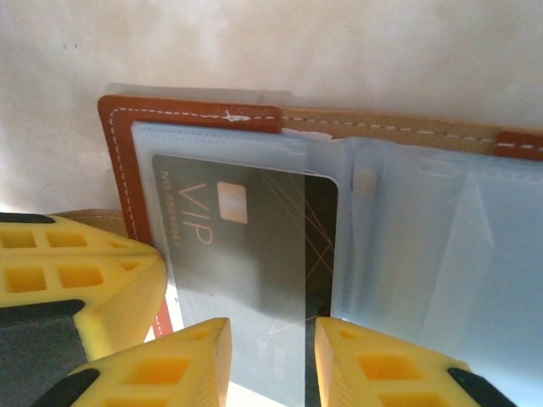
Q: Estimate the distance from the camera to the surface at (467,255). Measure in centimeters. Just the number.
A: 7.4
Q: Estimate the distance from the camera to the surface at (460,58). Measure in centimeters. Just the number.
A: 6.3
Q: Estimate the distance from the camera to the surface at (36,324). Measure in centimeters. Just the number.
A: 6.8
